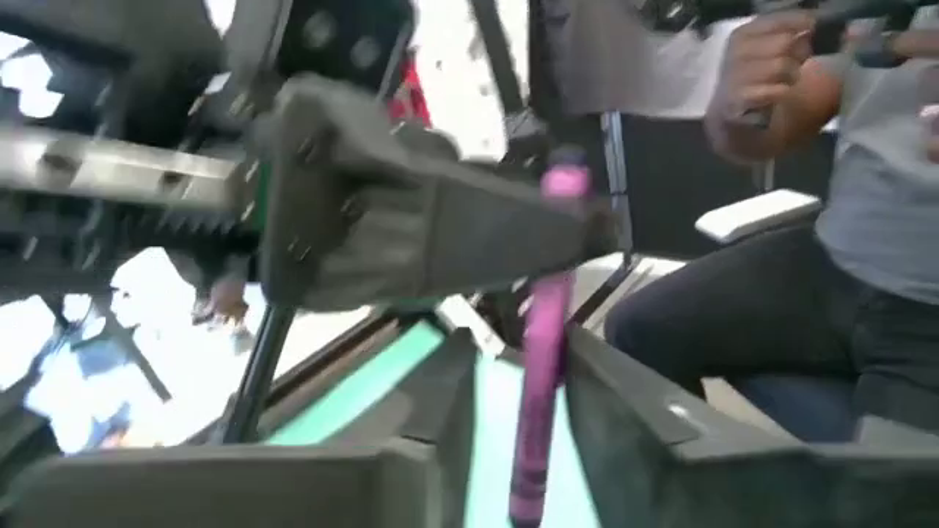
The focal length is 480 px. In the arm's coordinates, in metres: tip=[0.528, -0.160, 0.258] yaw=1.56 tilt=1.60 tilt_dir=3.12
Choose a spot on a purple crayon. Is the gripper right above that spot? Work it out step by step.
Purple crayon: pixel (536, 338)
Spot straight below the gripper: (517, 352)
Gap right in the image: about 0.005 m
Gap up in the image: about -0.002 m
Image right, in the arm's axes = (cos(yaw), sin(yaw)) = (cos(1.56), sin(1.56)) = (0.011, 1.000)
Image up, in the arm's axes = (-sin(yaw), cos(yaw)) = (-1.000, 0.011)
Move = gap right * image right + gap up * image up = 0.005 * (0.011, 1.000) + (-0.002) * (-1.000, 0.011) = (0.002, 0.005) m
Target = tip + move = (0.528, -0.160) + (0.002, 0.005) = (0.530, -0.155) m
Length of the move = sqrt(0.002^2 + 0.005^2) = 0.005 m
Lined up (within 0.02 m)? 0.005 < 0.02, so yes
